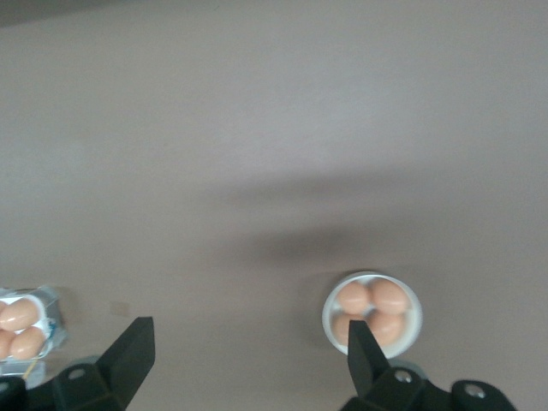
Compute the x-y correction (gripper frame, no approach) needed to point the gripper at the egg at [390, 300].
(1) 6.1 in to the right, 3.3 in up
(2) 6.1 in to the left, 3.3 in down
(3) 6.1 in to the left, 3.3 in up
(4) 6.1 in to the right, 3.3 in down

(4)

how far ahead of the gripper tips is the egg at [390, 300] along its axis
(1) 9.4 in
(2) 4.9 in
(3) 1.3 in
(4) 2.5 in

(1)

